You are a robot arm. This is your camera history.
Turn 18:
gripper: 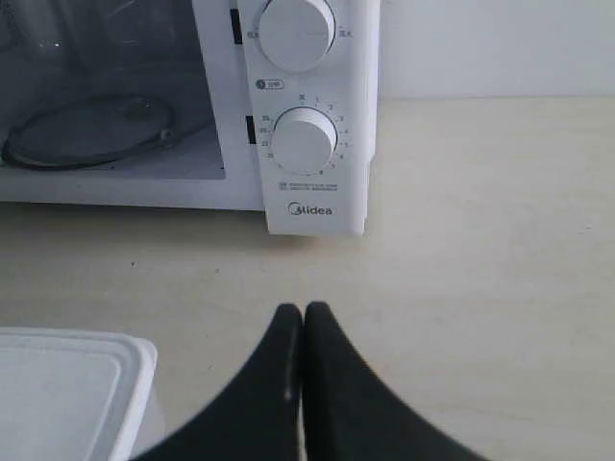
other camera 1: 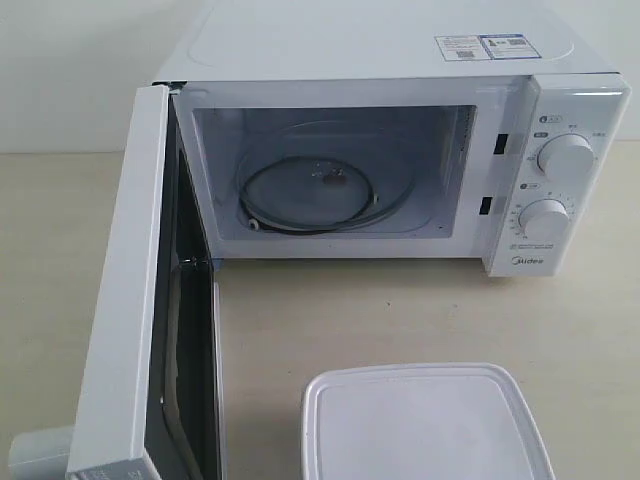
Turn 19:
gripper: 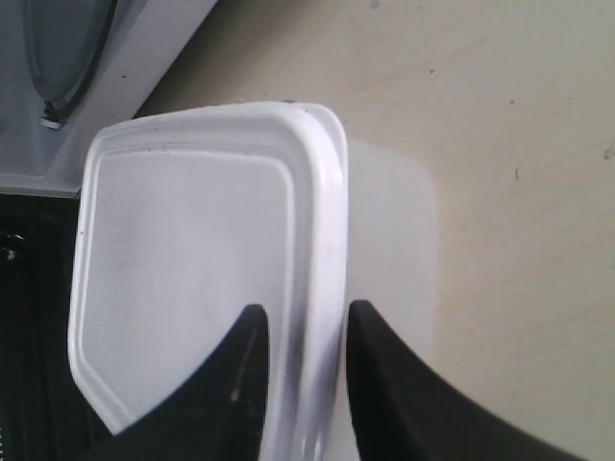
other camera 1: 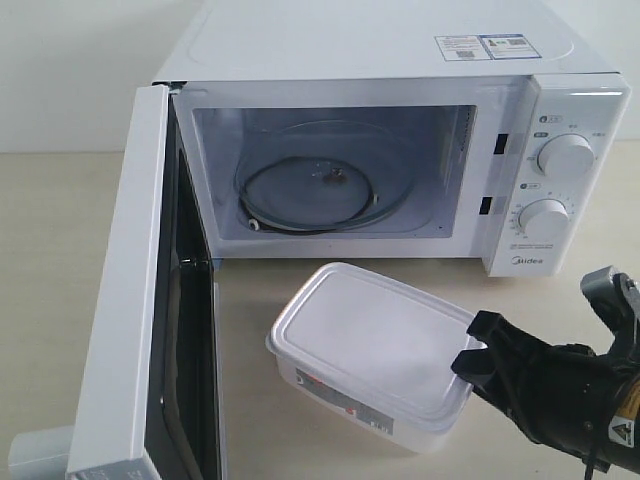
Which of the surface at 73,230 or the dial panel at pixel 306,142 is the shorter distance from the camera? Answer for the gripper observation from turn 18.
The dial panel at pixel 306,142.
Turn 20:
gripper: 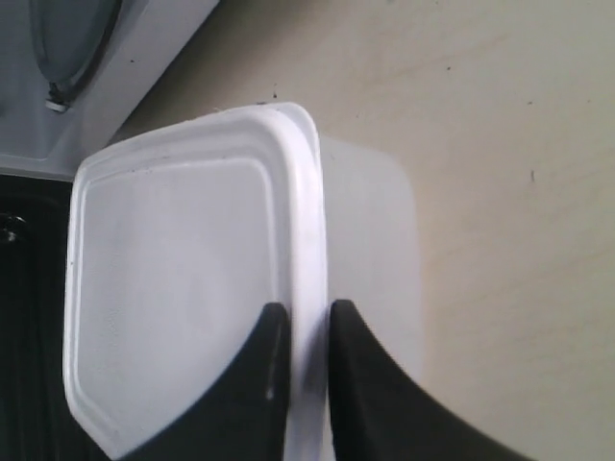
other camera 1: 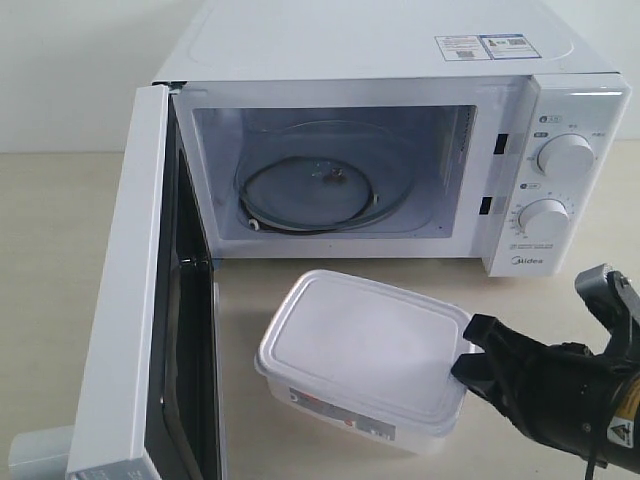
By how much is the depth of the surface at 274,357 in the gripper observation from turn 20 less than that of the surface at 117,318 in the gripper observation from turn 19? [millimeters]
124 mm.
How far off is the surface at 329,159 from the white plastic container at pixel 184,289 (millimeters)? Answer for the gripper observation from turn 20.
82 mm.
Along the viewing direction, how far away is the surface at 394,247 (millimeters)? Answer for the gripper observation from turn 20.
178 mm.
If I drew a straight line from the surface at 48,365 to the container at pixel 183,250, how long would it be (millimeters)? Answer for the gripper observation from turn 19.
201 mm.
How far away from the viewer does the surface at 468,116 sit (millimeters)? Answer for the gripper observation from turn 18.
597 mm.
